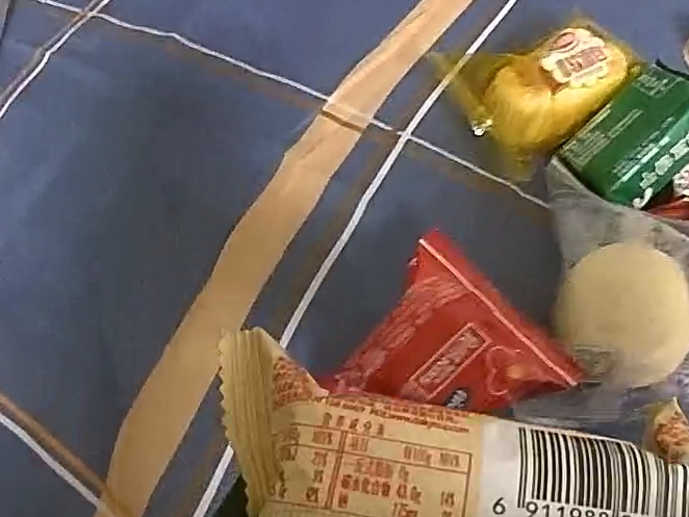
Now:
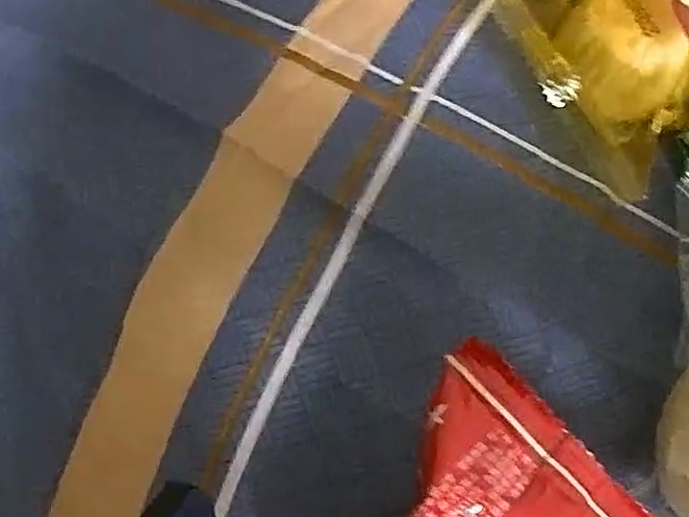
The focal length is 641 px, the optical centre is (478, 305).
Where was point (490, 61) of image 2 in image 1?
[444, 115]
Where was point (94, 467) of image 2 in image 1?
[191, 341]
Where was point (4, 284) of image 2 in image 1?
[133, 237]
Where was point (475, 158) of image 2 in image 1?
[435, 170]
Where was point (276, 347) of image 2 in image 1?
[314, 271]
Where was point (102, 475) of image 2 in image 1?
[196, 346]
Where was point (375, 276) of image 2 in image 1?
[375, 232]
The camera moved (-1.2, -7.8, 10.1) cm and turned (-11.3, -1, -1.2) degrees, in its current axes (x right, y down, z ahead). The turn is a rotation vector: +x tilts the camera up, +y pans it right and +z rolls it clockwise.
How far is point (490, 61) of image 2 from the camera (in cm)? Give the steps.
Same point in image 1: (444, 115)
Lens distortion: too large to triangulate
Depth by eye ≈ 18.0 cm
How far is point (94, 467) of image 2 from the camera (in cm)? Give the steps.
Same point in image 1: (191, 341)
Lens distortion: too large to triangulate
Depth by eye ≈ 14.3 cm
